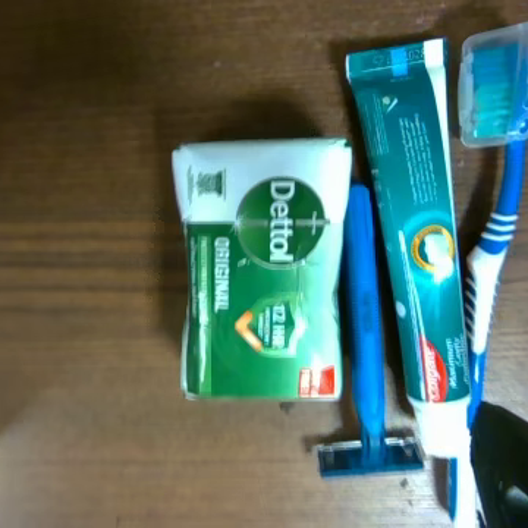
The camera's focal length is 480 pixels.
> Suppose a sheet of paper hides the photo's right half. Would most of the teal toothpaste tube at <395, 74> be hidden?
yes
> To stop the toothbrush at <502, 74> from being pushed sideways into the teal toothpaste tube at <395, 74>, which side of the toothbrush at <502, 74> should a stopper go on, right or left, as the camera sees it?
left
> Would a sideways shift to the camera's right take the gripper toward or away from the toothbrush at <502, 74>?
toward
